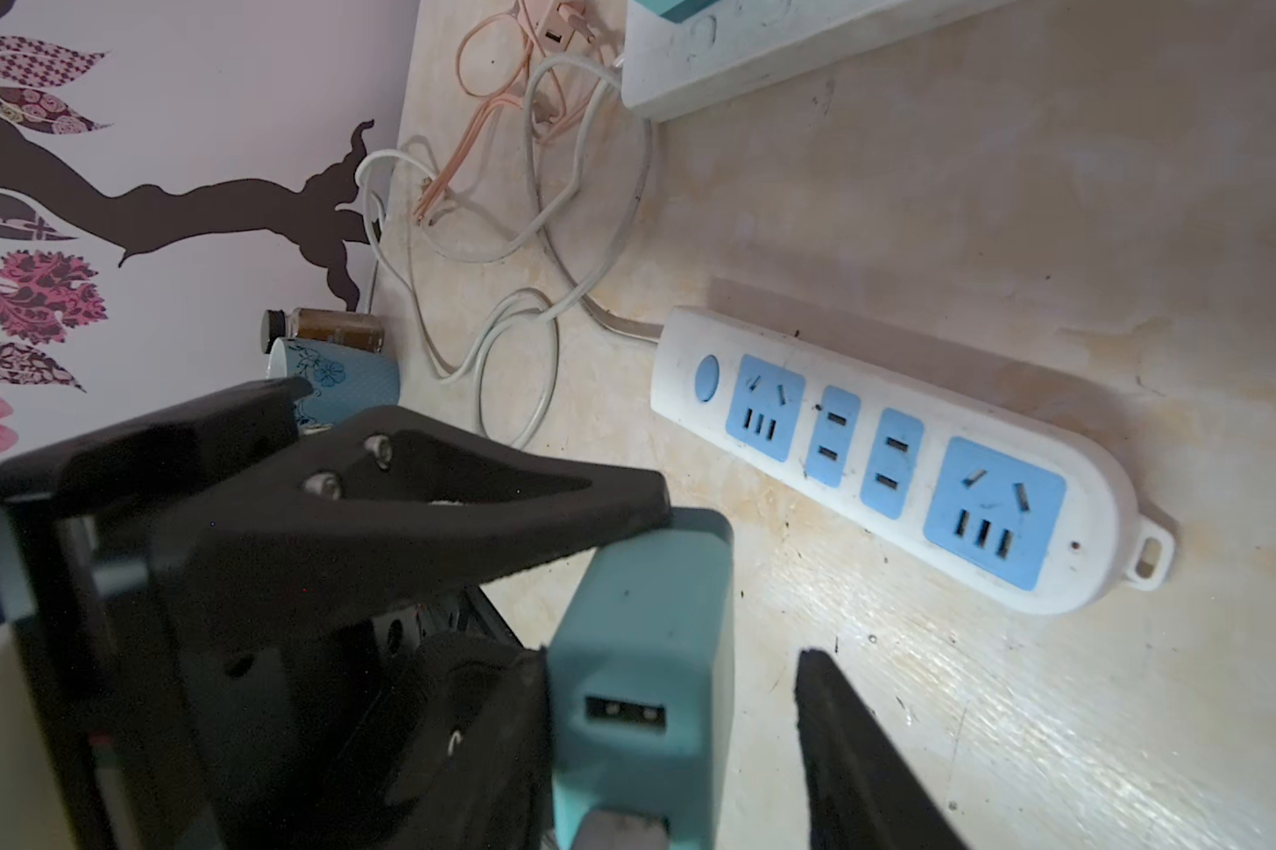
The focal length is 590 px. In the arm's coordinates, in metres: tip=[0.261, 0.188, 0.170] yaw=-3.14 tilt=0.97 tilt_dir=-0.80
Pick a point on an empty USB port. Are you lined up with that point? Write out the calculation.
Empty USB port: pixel (625, 712)
Spot straight below the gripper: (661, 682)
Gap right in the image ≈ -0.001 m
Gap up in the image ≈ -0.003 m
Image right, in the arm's axes = (cos(yaw), sin(yaw)) = (cos(-3.14), sin(-3.14)) = (-1.000, -0.002)
Image up, in the arm's axes = (-sin(yaw), cos(yaw)) = (0.002, -1.000)
Move = gap right · image right + gap up · image up = -0.001 · (-1.000, -0.002) + (-0.003) · (0.002, -1.000) = (0.001, 0.003) m
Target = tip + move = (0.261, 0.188) + (0.001, 0.003) = (0.262, 0.191) m
Length of the move = √(0.001² + 0.003²) = 0.003 m
Lined up (within 0.02 m)? 0.003 < 0.02, so yes
